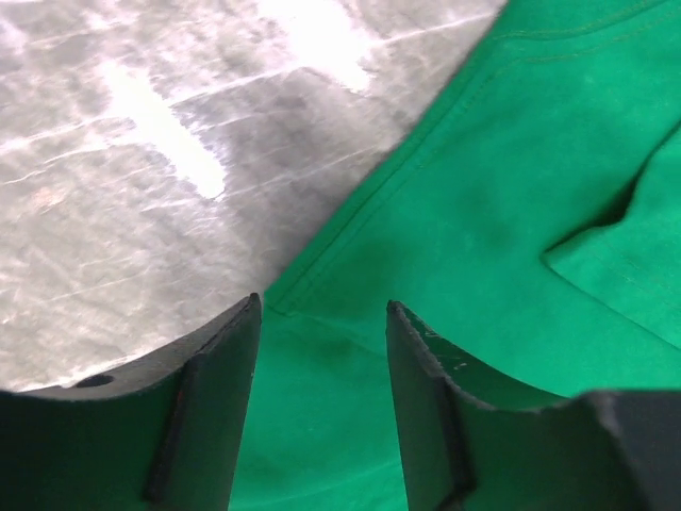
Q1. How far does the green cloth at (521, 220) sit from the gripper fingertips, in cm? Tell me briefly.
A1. From the end effector fingertips to the green cloth at (521, 220) it is 9.3 centimeters.

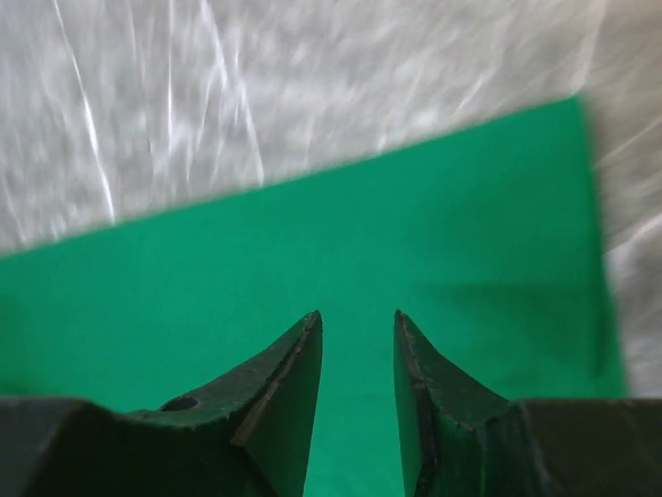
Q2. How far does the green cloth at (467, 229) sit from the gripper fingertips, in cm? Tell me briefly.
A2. From the end effector fingertips to the green cloth at (467, 229) it is 6.9 centimeters.

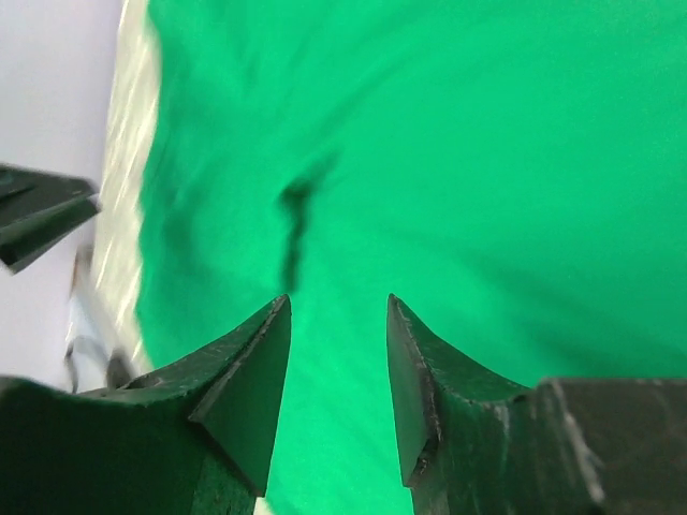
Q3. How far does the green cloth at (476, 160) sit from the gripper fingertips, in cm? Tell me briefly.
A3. From the end effector fingertips to the green cloth at (476, 160) it is 8.7 centimeters.

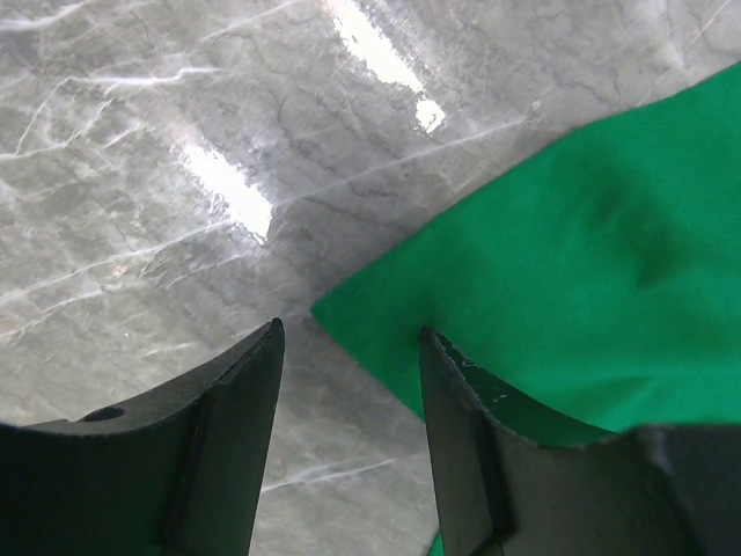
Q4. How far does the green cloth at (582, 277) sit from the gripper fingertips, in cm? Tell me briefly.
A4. From the end effector fingertips to the green cloth at (582, 277) it is 7.9 centimeters.

